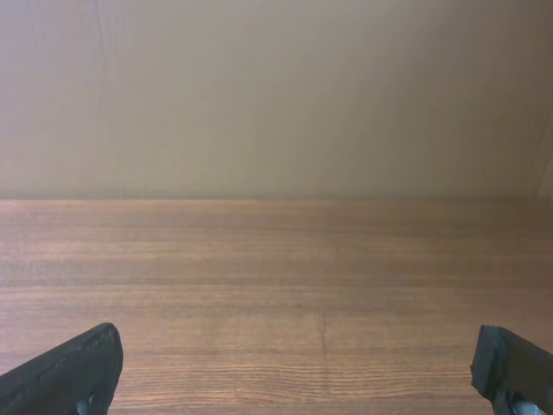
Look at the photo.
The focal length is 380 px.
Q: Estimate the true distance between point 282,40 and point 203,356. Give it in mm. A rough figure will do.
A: 439 millimeters
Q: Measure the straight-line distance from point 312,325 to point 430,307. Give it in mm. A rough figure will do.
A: 130 millimeters
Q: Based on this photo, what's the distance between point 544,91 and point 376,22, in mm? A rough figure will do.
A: 311 millimeters
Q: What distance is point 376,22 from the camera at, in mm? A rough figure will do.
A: 538 millimeters
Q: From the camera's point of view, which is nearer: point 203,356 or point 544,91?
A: point 203,356
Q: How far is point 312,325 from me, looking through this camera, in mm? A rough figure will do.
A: 365 millimeters
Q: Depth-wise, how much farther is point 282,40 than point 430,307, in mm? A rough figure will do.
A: 161 millimeters
